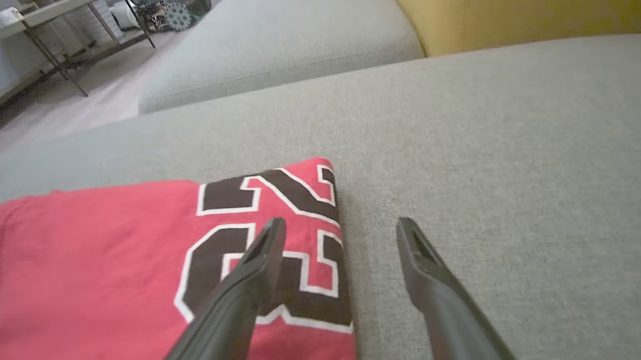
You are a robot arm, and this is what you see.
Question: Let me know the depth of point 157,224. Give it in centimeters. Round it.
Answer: 14

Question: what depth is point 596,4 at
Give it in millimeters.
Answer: 361

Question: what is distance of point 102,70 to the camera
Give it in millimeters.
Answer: 2152

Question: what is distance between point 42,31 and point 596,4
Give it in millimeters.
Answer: 3200

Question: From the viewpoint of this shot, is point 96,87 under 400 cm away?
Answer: yep

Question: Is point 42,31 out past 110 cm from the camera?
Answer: yep

